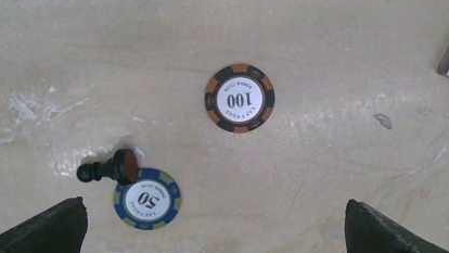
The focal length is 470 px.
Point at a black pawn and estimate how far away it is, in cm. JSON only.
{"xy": [119, 167], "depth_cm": 25.4}
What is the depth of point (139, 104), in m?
0.262
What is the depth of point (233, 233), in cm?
29.6
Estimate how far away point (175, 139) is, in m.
0.271
